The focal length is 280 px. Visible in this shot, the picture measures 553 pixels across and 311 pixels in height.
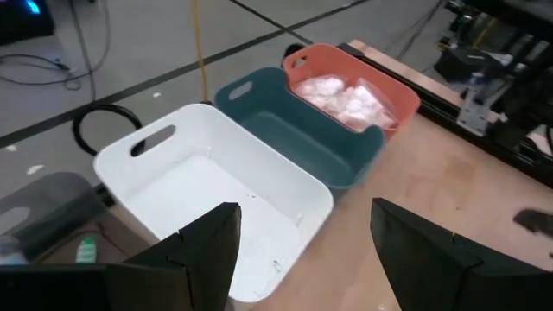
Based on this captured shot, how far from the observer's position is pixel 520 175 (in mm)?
499

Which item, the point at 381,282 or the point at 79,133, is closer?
the point at 381,282

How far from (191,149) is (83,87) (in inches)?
65.13

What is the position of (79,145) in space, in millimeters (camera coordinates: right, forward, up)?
(-890, 1242, 58)

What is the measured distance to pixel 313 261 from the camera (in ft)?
1.031

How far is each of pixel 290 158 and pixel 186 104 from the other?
1437 millimetres

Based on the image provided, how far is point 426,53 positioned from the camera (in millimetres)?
2885

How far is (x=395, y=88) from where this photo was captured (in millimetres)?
459

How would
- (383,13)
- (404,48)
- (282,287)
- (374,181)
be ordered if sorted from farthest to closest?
(383,13) → (404,48) → (374,181) → (282,287)

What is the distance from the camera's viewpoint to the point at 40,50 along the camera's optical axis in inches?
68.07

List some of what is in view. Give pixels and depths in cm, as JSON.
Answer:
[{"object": "white bin", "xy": [208, 185], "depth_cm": 34.7}]

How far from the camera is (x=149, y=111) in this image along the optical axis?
5.191ft

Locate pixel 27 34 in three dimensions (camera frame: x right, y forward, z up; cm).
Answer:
(-161.8, 178.5, 79.9)

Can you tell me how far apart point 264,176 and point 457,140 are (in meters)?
0.418

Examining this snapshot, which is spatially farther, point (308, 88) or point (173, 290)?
point (308, 88)

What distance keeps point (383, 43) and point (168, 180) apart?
299.9cm

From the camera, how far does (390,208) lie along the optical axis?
0.092 metres

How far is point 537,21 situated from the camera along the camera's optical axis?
2.466 ft
